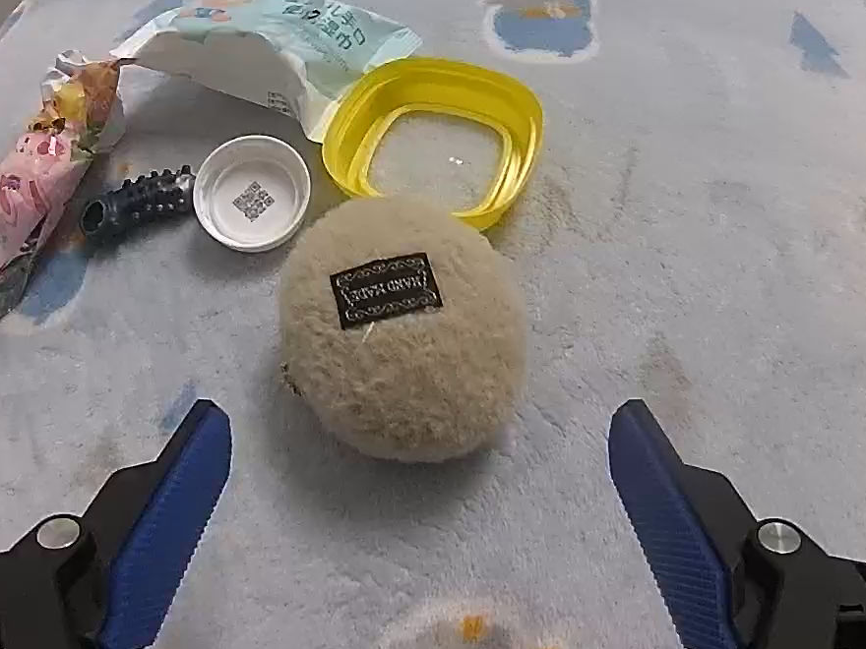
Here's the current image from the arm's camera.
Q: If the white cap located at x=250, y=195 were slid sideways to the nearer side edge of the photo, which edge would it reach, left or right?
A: left
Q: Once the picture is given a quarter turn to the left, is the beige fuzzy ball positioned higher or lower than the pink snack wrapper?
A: higher
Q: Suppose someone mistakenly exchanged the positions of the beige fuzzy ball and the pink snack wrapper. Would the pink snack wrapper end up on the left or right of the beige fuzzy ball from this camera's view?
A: right
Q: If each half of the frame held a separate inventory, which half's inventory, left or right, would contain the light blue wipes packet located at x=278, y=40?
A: left
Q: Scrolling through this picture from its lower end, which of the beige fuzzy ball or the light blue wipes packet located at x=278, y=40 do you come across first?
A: the beige fuzzy ball
